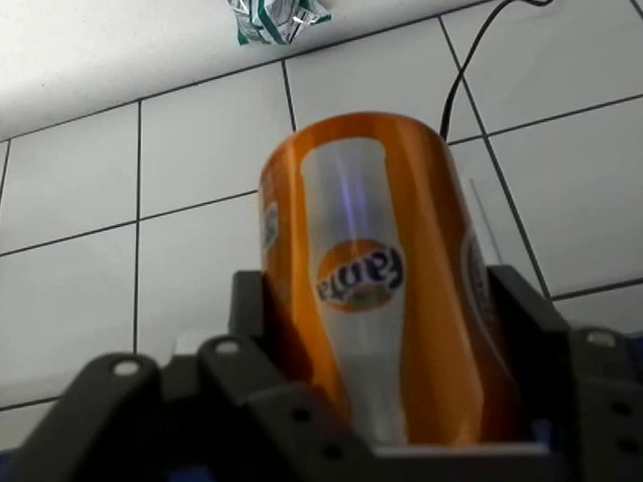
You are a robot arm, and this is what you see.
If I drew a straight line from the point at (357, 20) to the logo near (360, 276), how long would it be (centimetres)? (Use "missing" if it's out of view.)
Approx. 73.0 cm.

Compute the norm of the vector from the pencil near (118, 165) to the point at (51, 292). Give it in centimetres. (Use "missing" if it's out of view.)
missing

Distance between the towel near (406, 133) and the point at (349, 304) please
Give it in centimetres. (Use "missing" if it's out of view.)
missing

